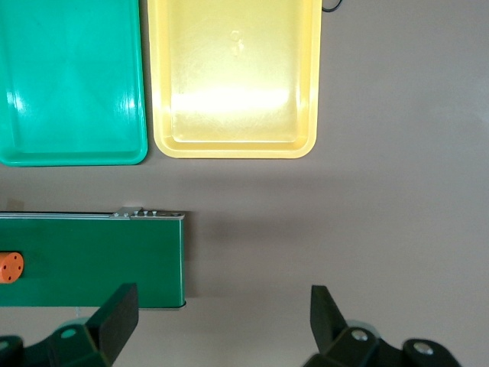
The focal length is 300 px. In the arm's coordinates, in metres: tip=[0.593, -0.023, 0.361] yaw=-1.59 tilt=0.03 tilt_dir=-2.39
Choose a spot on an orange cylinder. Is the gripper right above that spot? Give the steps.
Orange cylinder: pixel (11, 260)
Spot straight below the gripper: (234, 190)
Gap right in the picture: about -0.339 m
Gap up in the picture: about -0.090 m
Picture right, in the arm's axes = (cos(yaw), sin(yaw)) = (cos(-1.59), sin(-1.59)) = (-0.019, -1.000)
Picture up, in the arm's axes = (-sin(yaw), cos(yaw)) = (1.000, -0.019)
Move = gap right * picture right + gap up * picture up = -0.339 * (-0.019, -1.000) + (-0.090) * (1.000, -0.019) = (-0.084, 0.341) m
New position = tip + move = (0.593, -0.023) + (-0.084, 0.341) = (0.509, 0.318) m
Length of the move = sqrt((-0.084)^2 + 0.341^2) = 0.351 m
Lined up (within 0.02 m)? 0.351 >= 0.02, so no
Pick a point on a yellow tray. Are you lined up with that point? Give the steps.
Yellow tray: pixel (234, 64)
Spot straight below the gripper: (234, 190)
Gap right in the picture: about 0.004 m
Gap up in the picture: about 0.212 m
Picture right, in the arm's axes = (cos(yaw), sin(yaw)) = (cos(-1.59), sin(-1.59)) = (-0.019, -1.000)
Picture up, in the arm's axes = (-sin(yaw), cos(yaw)) = (1.000, -0.019)
Move = gap right * picture right + gap up * picture up = 0.004 * (-0.019, -1.000) + 0.212 * (1.000, -0.019) = (0.212, -0.008) m
New position = tip + move = (0.593, -0.023) + (0.212, -0.008) = (0.805, -0.031) m
Length of the move = sqrt(0.212^2 + (-0.008)^2) = 0.212 m
Lined up (within 0.02 m)? 0.212 >= 0.02, so no
